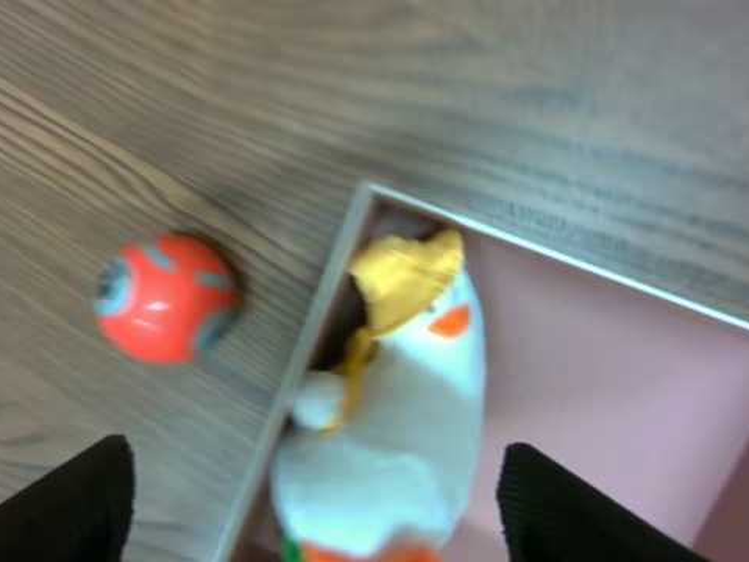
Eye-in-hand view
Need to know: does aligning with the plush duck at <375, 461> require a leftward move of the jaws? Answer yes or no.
No.
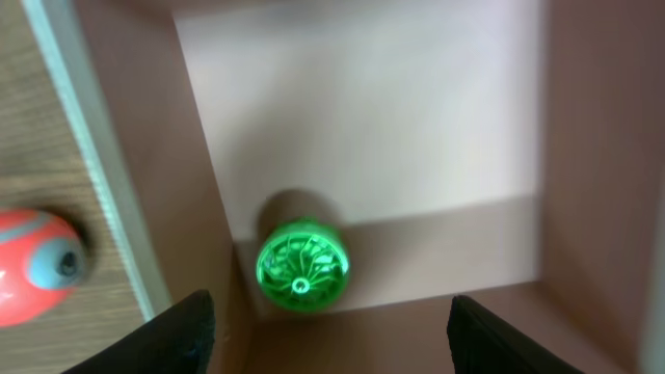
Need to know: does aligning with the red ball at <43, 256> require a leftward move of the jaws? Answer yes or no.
Yes.
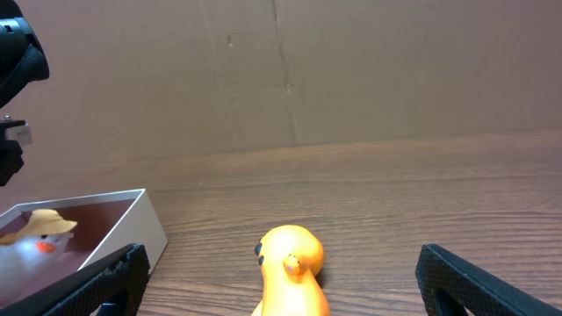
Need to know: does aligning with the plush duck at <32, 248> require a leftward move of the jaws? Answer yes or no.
Yes.
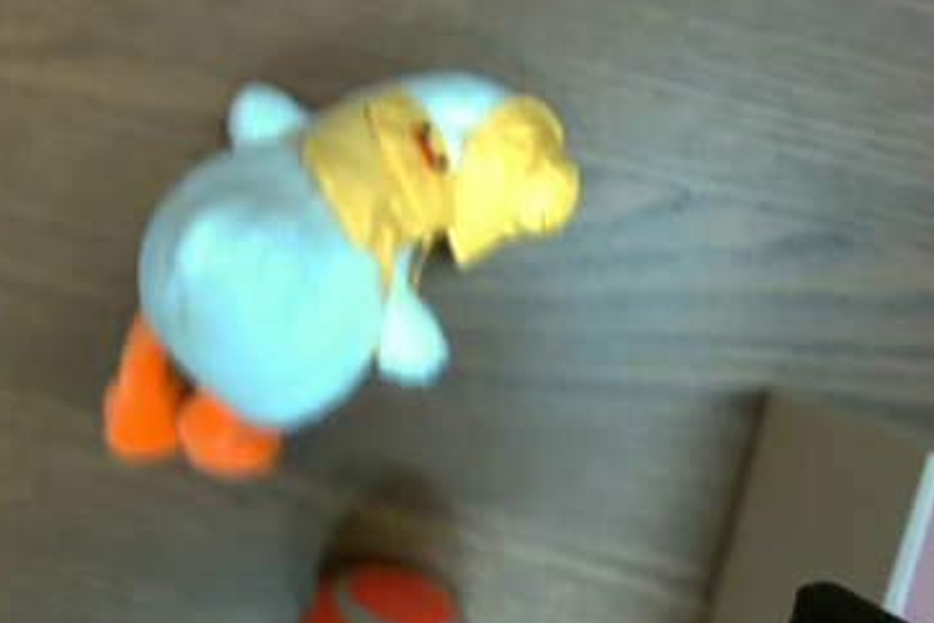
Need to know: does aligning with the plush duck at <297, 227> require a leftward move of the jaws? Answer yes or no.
Yes.
